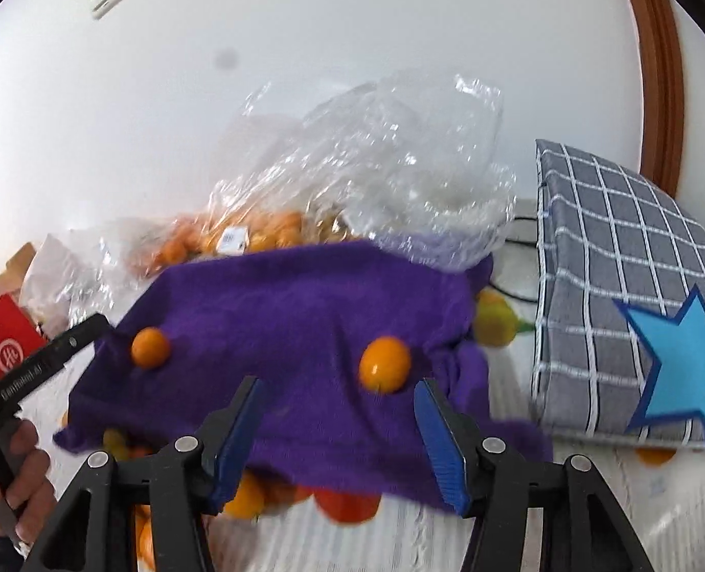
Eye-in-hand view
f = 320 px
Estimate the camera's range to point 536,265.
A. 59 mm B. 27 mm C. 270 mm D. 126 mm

C.

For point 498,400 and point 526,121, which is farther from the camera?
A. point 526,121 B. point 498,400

A.

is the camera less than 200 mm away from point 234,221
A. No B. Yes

A.

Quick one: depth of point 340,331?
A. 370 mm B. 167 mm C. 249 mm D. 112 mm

C.

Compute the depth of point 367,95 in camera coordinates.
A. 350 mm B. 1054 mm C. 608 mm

A.

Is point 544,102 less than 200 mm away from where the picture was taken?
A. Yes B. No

B.

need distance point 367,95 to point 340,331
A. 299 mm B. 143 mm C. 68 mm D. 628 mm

A.

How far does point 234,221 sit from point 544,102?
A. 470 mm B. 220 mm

A.

